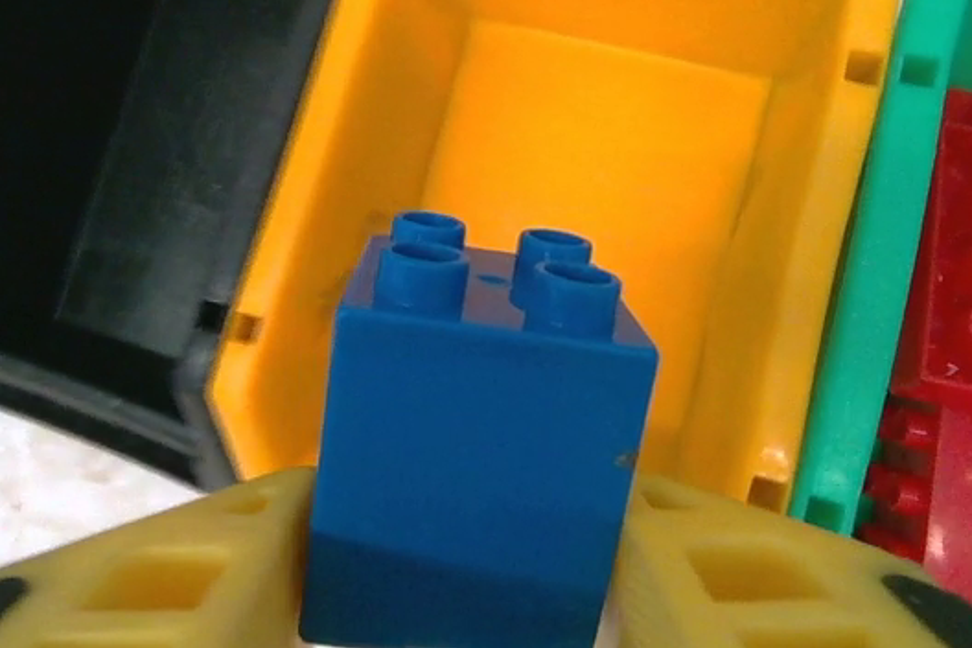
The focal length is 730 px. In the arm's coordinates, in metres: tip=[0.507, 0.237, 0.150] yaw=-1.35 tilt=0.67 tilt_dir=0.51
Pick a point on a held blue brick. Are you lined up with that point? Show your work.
Held blue brick: pixel (479, 404)
Where the gripper would land, going straight down: (454, 502)
Error right in the image ≈ 0.007 m
Error up in the image ≈ 0.014 m
Image right, in the arm's axes = (cos(yaw), sin(yaw)) = (cos(-1.35), sin(-1.35)) = (0.219, -0.976)
Image up, in the arm's axes = (-sin(yaw), cos(yaw)) = (0.976, 0.219)
Move = error right × image right + error up × image up = 0.007 × (0.219, -0.976) + 0.014 × (0.976, 0.219) = (0.015, -0.004) m
Goal = tip + move = (0.507, 0.237) + (0.015, -0.004) = (0.522, 0.233) m
Distance to move = √(0.015² + (-0.004)²) = 0.016 m
Lined up (within 0.02 m)? 0.016 < 0.02, so yes
